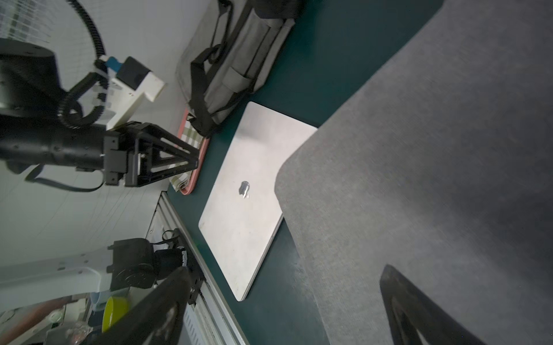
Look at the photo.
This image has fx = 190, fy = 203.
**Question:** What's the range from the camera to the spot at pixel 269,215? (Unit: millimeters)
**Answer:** 339 mm or so.

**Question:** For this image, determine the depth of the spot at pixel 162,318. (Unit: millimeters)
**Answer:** It's roughly 81 mm from the lens.

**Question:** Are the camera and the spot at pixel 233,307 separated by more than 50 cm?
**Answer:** no

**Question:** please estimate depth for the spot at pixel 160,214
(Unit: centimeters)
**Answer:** Maybe 66.0 cm.

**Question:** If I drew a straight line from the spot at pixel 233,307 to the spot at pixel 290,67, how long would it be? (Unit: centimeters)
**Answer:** I'd say 43.8 cm.

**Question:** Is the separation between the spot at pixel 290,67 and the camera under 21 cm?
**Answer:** no

